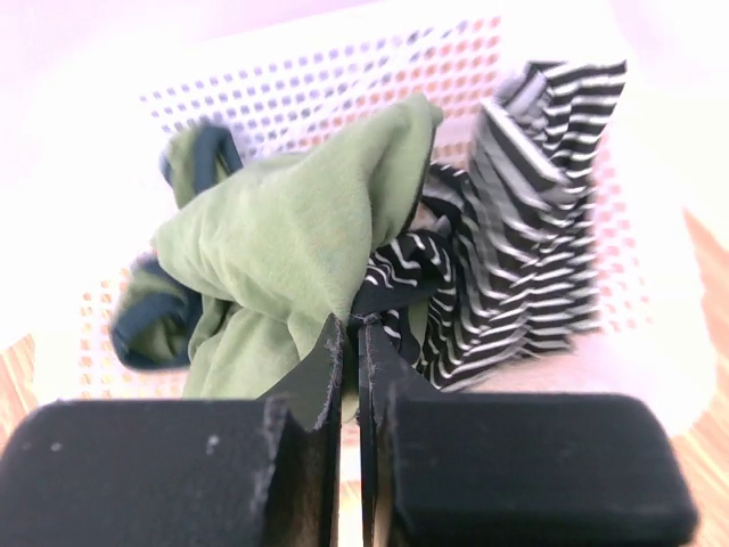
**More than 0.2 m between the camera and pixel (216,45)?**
yes

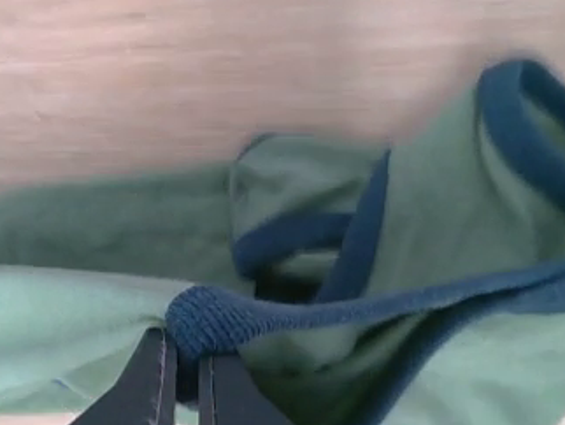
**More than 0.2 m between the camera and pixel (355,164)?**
yes

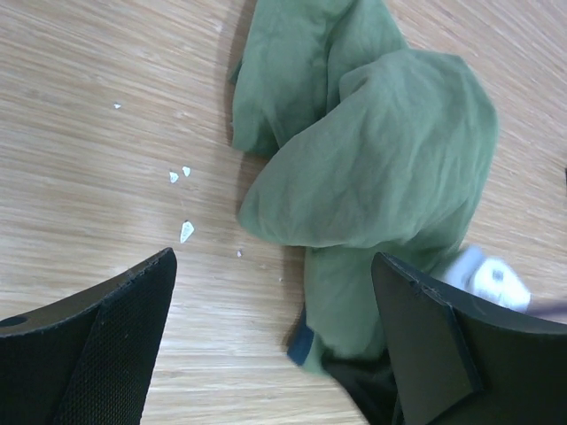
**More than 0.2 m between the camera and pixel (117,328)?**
no

